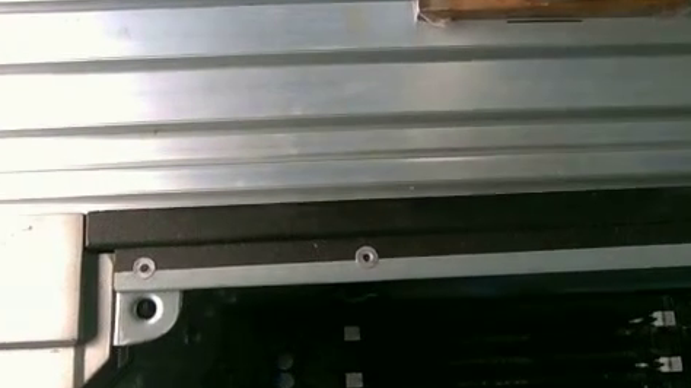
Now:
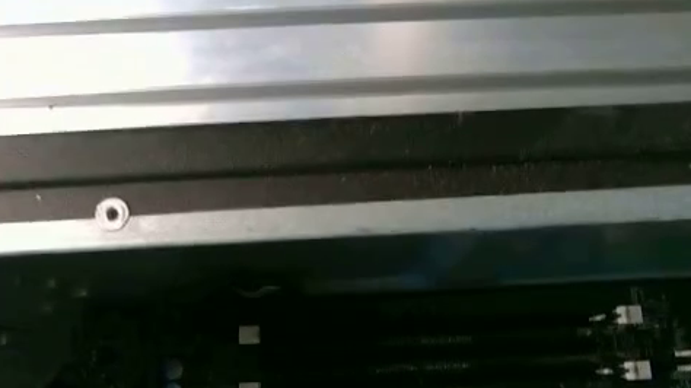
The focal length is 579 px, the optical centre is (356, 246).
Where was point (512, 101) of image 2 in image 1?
[558, 133]
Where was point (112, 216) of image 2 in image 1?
[367, 258]
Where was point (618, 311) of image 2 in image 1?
[655, 315]
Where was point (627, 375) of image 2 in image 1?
[662, 368]
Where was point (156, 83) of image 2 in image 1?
[250, 114]
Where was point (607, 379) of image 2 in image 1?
[643, 372]
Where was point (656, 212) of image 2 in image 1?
out of view
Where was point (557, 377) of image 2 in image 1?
[602, 369]
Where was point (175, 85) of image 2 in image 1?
[267, 115]
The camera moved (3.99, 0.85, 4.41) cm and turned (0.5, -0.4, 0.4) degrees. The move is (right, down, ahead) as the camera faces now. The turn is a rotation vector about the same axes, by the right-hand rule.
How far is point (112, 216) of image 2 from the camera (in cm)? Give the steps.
Same point in image 1: (367, 258)
Lens distortion: small
Without the rotation = (367, 258) rotated by (-0.5, 0.4, -0.4) degrees = (371, 263)
Parallax in x = 371 − 112 = 259 px
Pixels from centre = 371 − 356 = 15 px
Depth = (focal length × move right − pixels from centre × move ahead) / parallax = (579 × 3.99 − 15 × 4.41) / 259 = (2310.21 − 66.15) / 259 = 2244.06 / 259 = 8.7 cm
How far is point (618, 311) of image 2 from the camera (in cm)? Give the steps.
Same point in image 1: (655, 315)
Lens distortion: small
Without the rotation = (655, 315) rotated by (-0.5, 0.4, -0.4) degrees = (661, 318)
Parallax in x = 661 − 618 = 43 px
Pixels from centre = 661 − 356 = 305 px
Depth = (focal length × move right − pixels from centre × move ahead) / parallax = (579 × 3.99 − 305 × 4.41) / 43 = (2310.21 − 1345.05) / 43 = 965.16 / 43 = 22.4 cm
